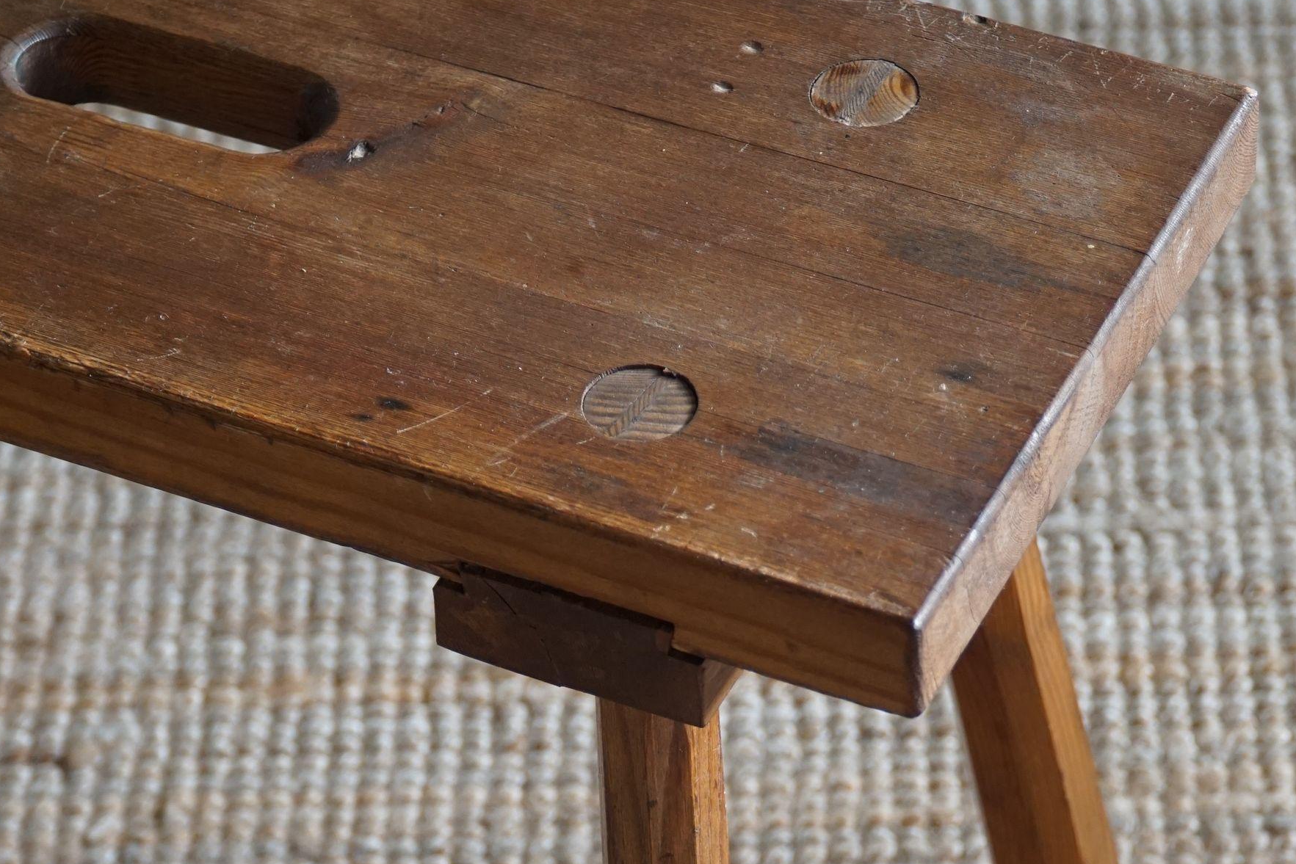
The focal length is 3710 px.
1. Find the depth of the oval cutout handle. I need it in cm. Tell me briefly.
Roughly 115.5 centimetres from the viewpoint.
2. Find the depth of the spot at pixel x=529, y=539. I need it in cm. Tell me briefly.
Roughly 99.2 centimetres from the viewpoint.
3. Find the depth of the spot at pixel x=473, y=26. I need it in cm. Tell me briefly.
Roughly 114.1 centimetres from the viewpoint.
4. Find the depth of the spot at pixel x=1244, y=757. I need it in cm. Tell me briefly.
Roughly 145.9 centimetres from the viewpoint.
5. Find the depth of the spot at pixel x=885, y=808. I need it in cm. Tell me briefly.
Roughly 145.3 centimetres from the viewpoint.
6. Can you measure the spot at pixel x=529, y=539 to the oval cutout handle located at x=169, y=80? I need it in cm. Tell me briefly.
It's about 25.1 centimetres.
